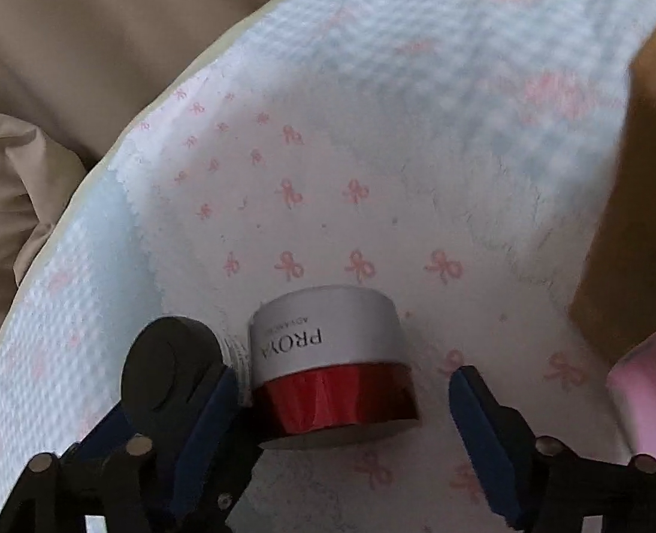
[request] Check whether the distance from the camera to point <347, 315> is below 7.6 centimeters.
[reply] no
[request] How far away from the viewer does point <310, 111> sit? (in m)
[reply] Close to 0.214 meters.
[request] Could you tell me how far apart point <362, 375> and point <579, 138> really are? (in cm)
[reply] Roughly 14.1 centimeters.
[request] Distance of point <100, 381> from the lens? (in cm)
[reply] Point <100, 381> sits about 21.1 centimeters away.
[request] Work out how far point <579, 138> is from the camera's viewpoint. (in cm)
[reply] That's 13.0 centimeters.
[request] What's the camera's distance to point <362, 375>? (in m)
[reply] Maybe 0.096 meters.
